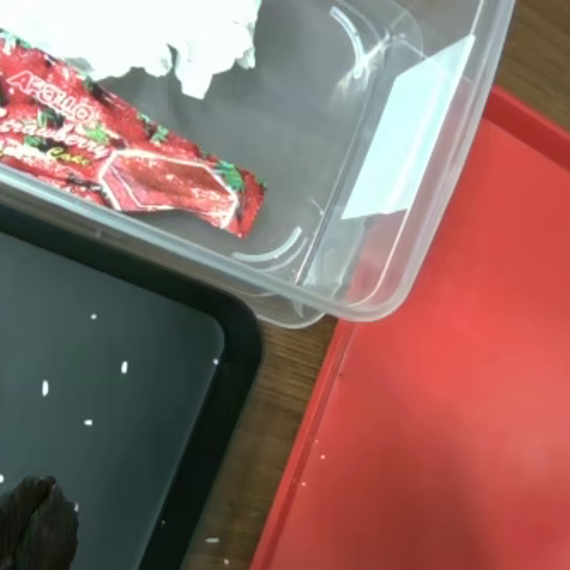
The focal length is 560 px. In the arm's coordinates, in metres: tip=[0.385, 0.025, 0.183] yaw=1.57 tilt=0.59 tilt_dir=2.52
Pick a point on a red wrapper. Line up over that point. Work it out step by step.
Red wrapper: pixel (24, 112)
Spot straight below the gripper: (195, 381)
Error right in the picture: about -0.074 m
Error up in the picture: about 0.119 m
Picture right, in the arm's axes = (cos(yaw), sin(yaw)) = (cos(1.57), sin(1.57)) = (0.001, 1.000)
Picture up, in the arm's axes = (-sin(yaw), cos(yaw)) = (-1.000, 0.001)
Move = error right * picture right + error up * picture up = -0.074 * (0.001, 1.000) + 0.119 * (-1.000, 0.001) = (-0.119, -0.074) m
Goal = tip + move = (0.385, 0.025) + (-0.119, -0.074) = (0.266, -0.049) m
Distance to move = sqrt((-0.119)^2 + (-0.074)^2) = 0.140 m
Lined up before moving (within 0.02 m)? 0.140 >= 0.02, so no
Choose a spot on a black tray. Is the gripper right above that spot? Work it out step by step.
Black tray: pixel (40, 276)
Spot straight below the gripper: (195, 381)
Error right in the picture: about -0.069 m
Error up in the picture: about 0.050 m
Picture right, in the arm's axes = (cos(yaw), sin(yaw)) = (cos(1.57), sin(1.57)) = (0.001, 1.000)
Picture up, in the arm's axes = (-sin(yaw), cos(yaw)) = (-1.000, 0.001)
Move = error right * picture right + error up * picture up = -0.069 * (0.001, 1.000) + 0.050 * (-1.000, 0.001) = (-0.050, -0.069) m
Goal = tip + move = (0.385, 0.025) + (-0.050, -0.069) = (0.335, -0.044) m
Distance to move = sqrt((-0.050)^2 + (-0.069)^2) = 0.085 m
Lined up (within 0.02 m)? 0.085 >= 0.02, so no
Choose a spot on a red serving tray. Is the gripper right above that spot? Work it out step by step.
Red serving tray: pixel (531, 385)
Spot straight below the gripper: (195, 381)
Error right in the picture: about 0.208 m
Error up in the picture: about -0.011 m
Picture right, in the arm's axes = (cos(yaw), sin(yaw)) = (cos(1.57), sin(1.57)) = (0.001, 1.000)
Picture up, in the arm's axes = (-sin(yaw), cos(yaw)) = (-1.000, 0.001)
Move = error right * picture right + error up * picture up = 0.208 * (0.001, 1.000) + (-0.011) * (-1.000, 0.001) = (0.011, 0.208) m
Goal = tip + move = (0.385, 0.025) + (0.011, 0.208) = (0.396, 0.233) m
Distance to move = sqrt(0.011^2 + 0.208^2) = 0.208 m
Lined up (within 0.02 m)? 0.208 >= 0.02, so no
